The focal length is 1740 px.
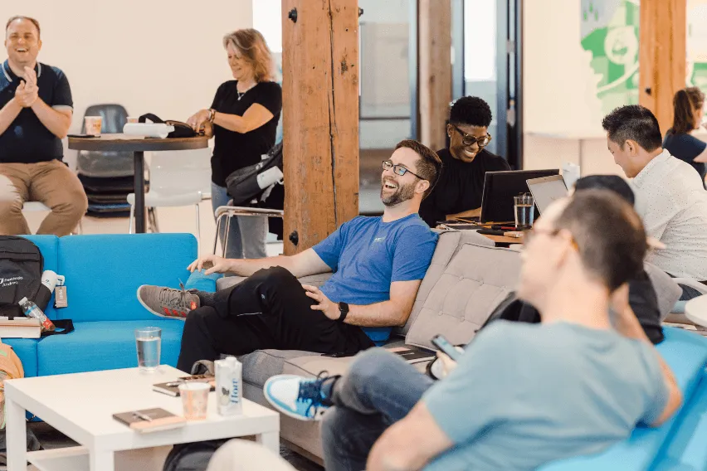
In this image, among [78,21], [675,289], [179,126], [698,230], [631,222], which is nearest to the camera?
[631,222]

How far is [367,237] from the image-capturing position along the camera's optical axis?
6.80 meters

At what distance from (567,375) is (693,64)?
46.0ft

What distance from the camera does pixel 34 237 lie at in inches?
287

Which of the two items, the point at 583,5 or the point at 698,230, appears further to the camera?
the point at 583,5

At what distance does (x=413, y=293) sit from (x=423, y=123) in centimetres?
930

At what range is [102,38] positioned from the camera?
45.9ft

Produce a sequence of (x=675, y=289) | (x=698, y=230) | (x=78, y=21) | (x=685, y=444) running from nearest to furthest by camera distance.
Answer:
1. (x=685, y=444)
2. (x=675, y=289)
3. (x=698, y=230)
4. (x=78, y=21)

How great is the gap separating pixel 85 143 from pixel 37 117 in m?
0.39

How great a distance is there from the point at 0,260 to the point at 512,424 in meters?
4.41

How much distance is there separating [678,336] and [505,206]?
338 cm

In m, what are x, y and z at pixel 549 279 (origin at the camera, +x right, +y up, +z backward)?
(0.33, -0.07, -2.92)

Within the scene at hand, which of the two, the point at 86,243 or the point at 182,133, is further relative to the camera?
the point at 182,133

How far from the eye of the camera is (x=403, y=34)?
1554cm

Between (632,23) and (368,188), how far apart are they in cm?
298

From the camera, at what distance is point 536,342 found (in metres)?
2.76

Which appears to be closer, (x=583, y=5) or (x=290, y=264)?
(x=290, y=264)

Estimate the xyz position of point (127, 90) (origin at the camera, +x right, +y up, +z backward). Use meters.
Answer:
(-1.83, 1.17, -14.10)

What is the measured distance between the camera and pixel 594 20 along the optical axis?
1623cm

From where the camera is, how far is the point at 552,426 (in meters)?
2.82

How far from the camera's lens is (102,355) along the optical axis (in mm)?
6500

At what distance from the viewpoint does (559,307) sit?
2884 millimetres

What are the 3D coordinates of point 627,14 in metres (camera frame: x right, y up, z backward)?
(2.56, 2.07, -16.28)
